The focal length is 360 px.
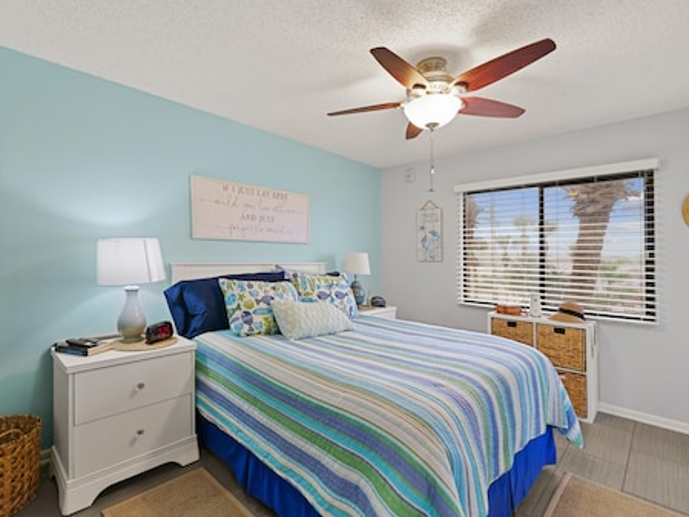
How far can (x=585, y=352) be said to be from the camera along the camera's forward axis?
293cm

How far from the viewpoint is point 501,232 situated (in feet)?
12.2

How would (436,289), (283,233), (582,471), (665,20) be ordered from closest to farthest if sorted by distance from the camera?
(665,20) → (582,471) → (283,233) → (436,289)

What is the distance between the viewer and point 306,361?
5.96 ft

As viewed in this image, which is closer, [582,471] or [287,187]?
[582,471]

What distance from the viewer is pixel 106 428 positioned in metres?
1.76

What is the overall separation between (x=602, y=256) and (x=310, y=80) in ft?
9.08

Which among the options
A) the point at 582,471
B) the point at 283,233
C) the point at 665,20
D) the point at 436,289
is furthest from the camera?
the point at 436,289

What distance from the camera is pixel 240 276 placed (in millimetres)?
2766

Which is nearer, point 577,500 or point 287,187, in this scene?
point 577,500

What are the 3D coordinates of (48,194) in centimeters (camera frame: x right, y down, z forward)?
(-176, -38, 202)

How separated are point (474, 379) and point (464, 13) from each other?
5.39 ft

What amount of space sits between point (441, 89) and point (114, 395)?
92.2 inches

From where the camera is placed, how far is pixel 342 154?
393 cm

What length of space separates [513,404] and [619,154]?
2.49 metres

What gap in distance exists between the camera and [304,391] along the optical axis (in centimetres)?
155

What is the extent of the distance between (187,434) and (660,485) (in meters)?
2.66

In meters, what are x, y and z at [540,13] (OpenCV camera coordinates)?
(0.88, -1.11, 1.71)

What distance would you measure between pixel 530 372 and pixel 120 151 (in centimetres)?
279

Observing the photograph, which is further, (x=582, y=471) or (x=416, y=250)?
(x=416, y=250)

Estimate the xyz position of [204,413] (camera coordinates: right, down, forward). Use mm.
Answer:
(-837, 920, 2104)

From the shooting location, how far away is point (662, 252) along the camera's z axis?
9.66ft

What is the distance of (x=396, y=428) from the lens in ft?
4.12
